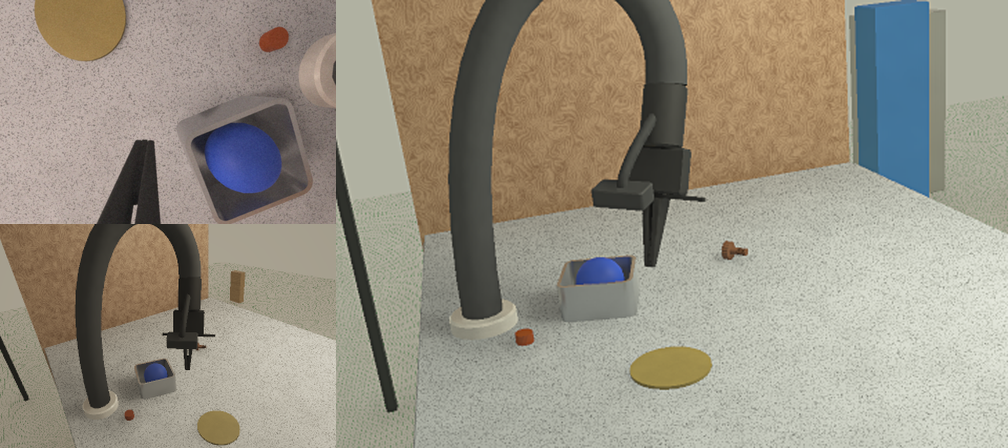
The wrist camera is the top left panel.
finger alignment to the cap at 274,39 (meters) = right by 0.13; up by 0.06
Vertical direction from the gripper's centerline to the ball in wrist view = down
finger-to-bin gap (meters) = 0.14
gap fingertips the coaster at 79,15 (meters) = 0.15
the ball horizontal offset from tool tip (meters) = right by 0.08
range to the ball (meters) = 0.12
